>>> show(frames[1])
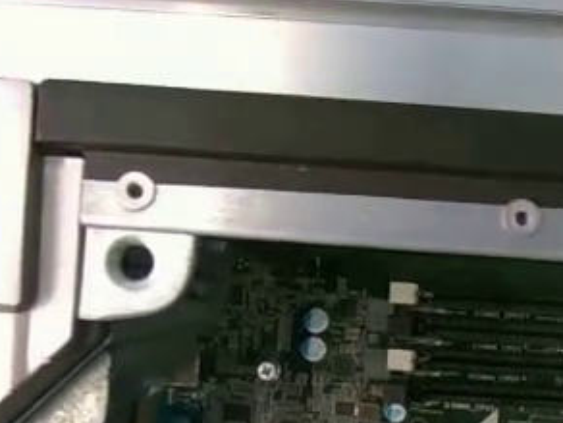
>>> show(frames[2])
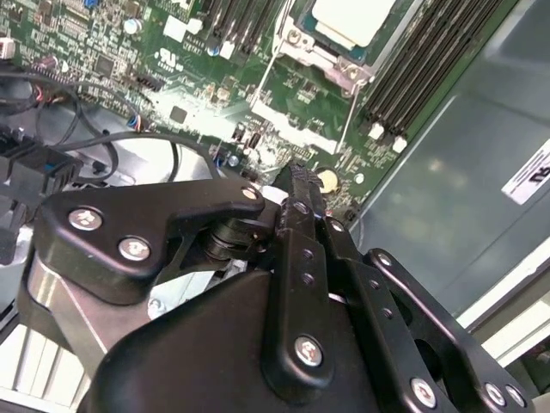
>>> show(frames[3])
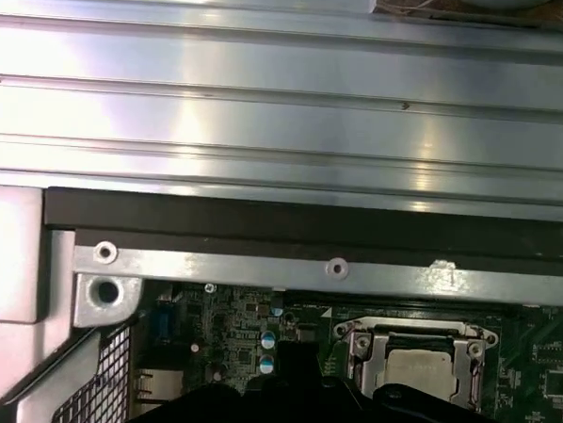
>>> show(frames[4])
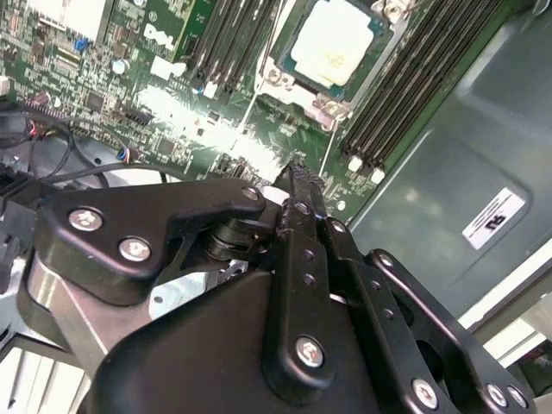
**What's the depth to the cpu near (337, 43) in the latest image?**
218 millimetres

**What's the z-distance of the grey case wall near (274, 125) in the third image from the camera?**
253 millimetres

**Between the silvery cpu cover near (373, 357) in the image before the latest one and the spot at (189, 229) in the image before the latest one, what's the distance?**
186 millimetres

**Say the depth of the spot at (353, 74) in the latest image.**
231 millimetres

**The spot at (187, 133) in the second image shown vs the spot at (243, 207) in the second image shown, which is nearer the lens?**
the spot at (243, 207) in the second image shown

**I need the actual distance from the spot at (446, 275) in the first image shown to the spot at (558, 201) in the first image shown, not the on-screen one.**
146 millimetres

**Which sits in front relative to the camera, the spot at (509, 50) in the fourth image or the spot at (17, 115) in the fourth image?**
the spot at (509, 50) in the fourth image

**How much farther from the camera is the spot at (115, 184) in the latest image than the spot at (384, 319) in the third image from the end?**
213 millimetres

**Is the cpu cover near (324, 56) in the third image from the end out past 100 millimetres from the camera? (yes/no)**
yes

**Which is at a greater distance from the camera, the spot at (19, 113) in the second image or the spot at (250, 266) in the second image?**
the spot at (19, 113) in the second image

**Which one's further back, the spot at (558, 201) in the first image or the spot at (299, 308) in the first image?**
the spot at (299, 308) in the first image

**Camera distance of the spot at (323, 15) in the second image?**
210 millimetres

